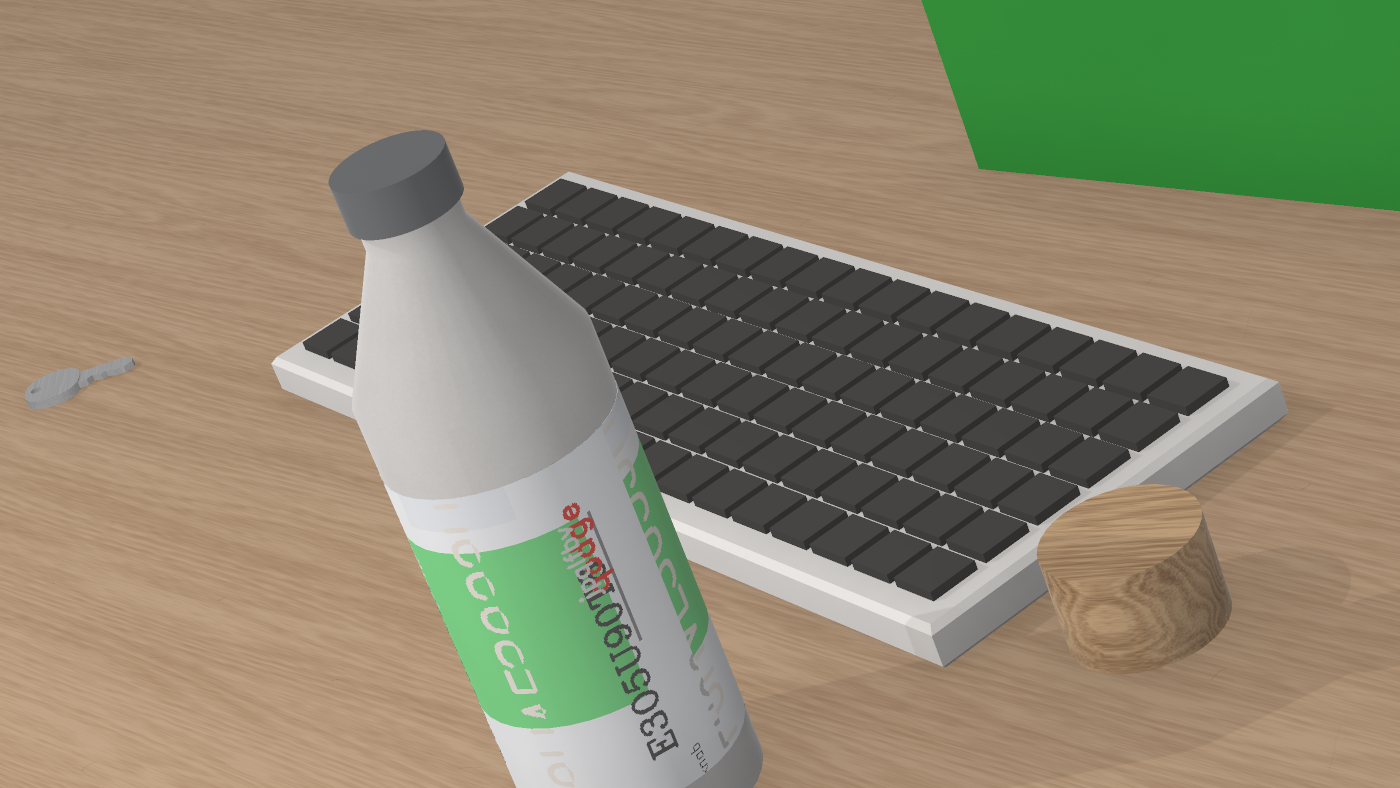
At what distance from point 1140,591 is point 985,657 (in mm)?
59

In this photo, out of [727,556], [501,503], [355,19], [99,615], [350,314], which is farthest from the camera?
[355,19]

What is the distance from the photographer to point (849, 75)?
1.399 meters

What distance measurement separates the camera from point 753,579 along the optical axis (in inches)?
43.63

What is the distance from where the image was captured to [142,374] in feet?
4.532

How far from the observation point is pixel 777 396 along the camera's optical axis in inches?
46.22

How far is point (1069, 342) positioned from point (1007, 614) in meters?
0.117

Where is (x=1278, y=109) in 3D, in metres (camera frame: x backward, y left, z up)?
(-1.188, -0.173, 0.085)

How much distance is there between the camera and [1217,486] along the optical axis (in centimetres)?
107.8

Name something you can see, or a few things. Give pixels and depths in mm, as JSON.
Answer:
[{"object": "cylinder", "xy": [1134, 579], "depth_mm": 999}, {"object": "keyboard", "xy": [852, 410], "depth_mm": 1148}]

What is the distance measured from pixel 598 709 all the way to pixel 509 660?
0.084 ft

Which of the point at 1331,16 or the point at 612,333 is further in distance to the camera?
the point at 612,333

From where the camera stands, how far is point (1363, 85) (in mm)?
1159

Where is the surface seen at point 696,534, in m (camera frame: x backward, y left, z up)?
(-1.125, 0.001, -0.040)

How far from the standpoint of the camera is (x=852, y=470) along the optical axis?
1.118 metres

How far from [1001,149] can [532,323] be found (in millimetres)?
357

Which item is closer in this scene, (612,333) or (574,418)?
(574,418)

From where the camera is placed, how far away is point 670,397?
1194mm
